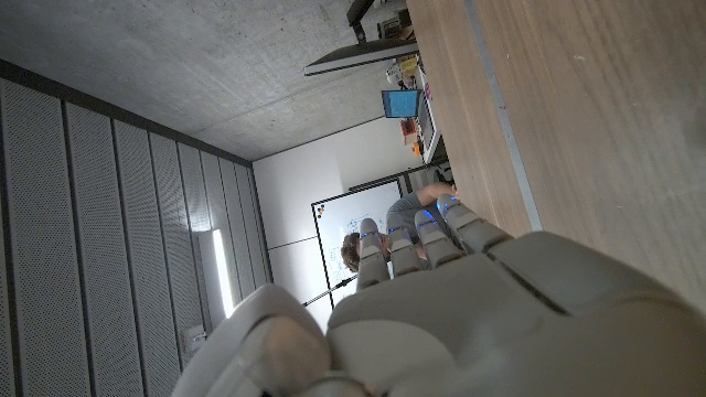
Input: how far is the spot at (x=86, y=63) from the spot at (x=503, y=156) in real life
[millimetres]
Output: Around 1777 millimetres, point to point.
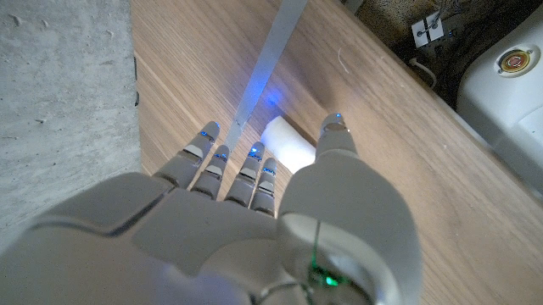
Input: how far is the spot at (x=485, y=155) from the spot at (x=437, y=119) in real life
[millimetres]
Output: Around 36 millimetres, point to point.
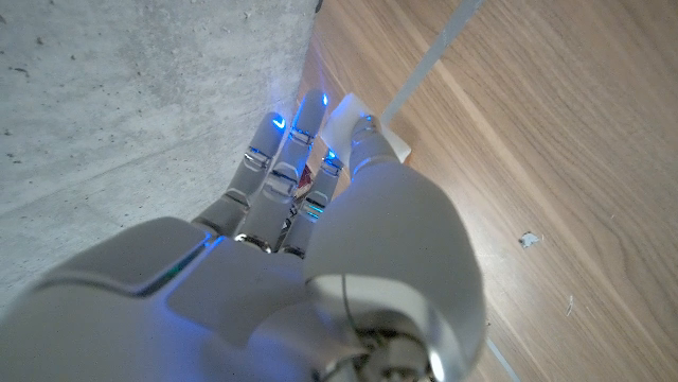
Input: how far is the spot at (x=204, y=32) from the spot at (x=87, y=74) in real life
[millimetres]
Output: Around 160 millimetres, point to point.
